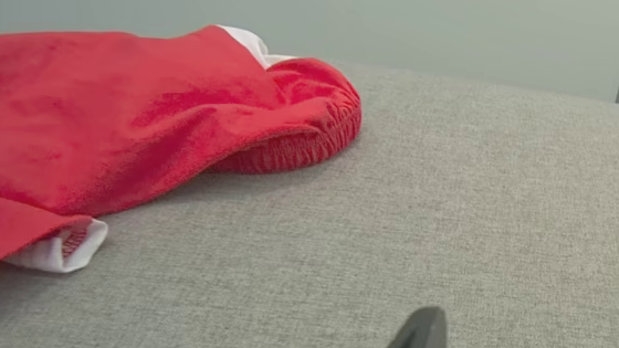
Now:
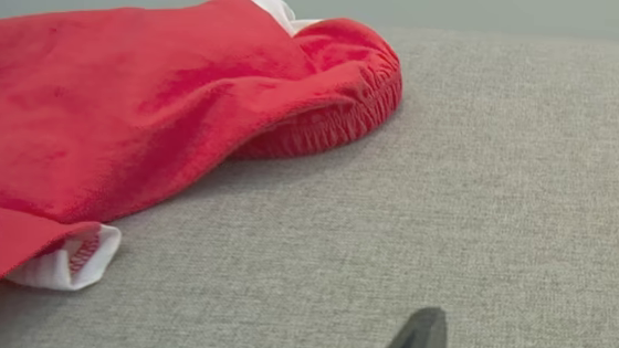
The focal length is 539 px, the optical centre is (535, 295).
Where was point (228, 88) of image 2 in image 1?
[211, 112]
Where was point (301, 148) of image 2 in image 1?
[269, 166]
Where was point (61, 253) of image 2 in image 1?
[56, 240]
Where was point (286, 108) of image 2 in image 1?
[262, 133]
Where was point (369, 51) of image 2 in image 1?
[334, 89]
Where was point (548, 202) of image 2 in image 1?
[480, 225]
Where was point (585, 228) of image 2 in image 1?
[508, 247]
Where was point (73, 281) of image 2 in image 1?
[64, 264]
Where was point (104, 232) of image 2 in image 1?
[93, 225]
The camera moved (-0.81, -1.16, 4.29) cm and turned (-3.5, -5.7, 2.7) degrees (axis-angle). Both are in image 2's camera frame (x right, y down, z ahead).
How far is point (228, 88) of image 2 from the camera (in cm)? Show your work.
Same point in image 1: (211, 112)
Lens distortion: small
Corrected for the turn = (211, 112) rotated by (3.5, 5.7, -2.7) degrees = (266, 99)
Parallax in x = 266 − 228 = 38 px
Pixels from centre = 266 − 535 = -269 px
Depth = (focal length × move right − pixels from centre × move ahead) / parallax = (539 × (-0.81) − (-269) × 4.29) / 38 = (-436.59 − (-1154.01)) / 38 = 717.42 / 38 = 18.9 cm
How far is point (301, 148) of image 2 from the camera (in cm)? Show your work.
Same point in image 1: (269, 166)
Lens distortion: small
Corrected for the turn = (269, 166) rotated by (3.5, 5.7, -2.7) degrees = (323, 148)
Parallax in x = 323 − 301 = 22 px
Pixels from centre = 323 − 535 = -212 px
Depth = (focal length × move right − pixels from centre × move ahead) / parallax = (539 × (-0.81) − (-212) × 4.29) / 22 = (-436.59 − (-909.48)) / 22 = 472.89 / 22 = 21.5 cm
